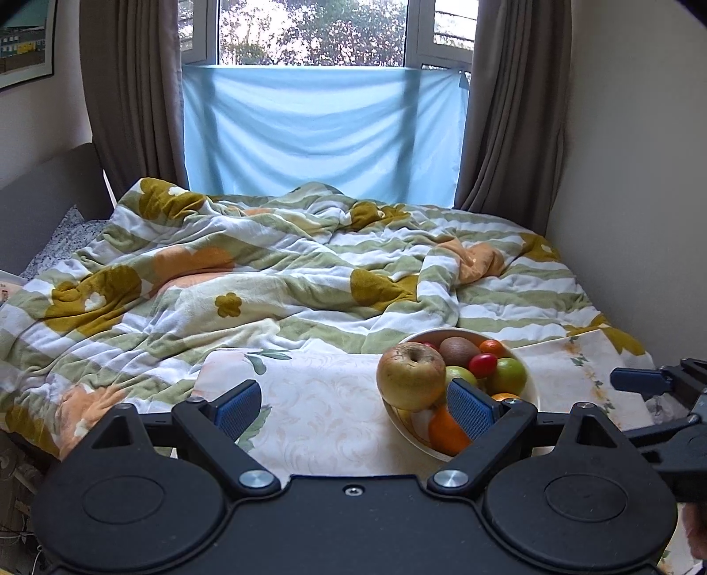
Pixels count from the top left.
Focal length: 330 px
**Question:** Tell me if the point at (279,198) is nearer to the camera than 56 cm. (yes/no)
**Answer:** no

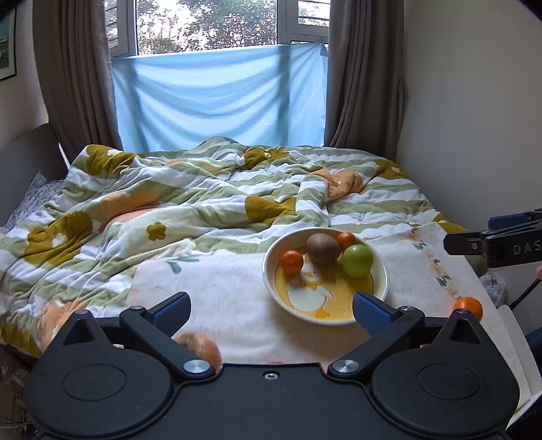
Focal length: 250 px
**Question:** Tell me if the point at (116,77) is nearer to the camera than 70 cm. (yes/no)
**Answer:** no

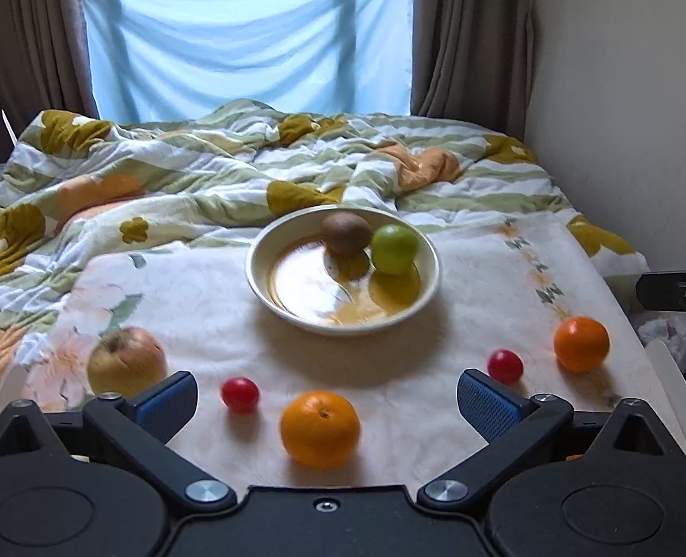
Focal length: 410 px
**Question:** Tell me if the point at (171,56) is nearer to the camera than 300 cm. (yes/no)
**Answer:** yes

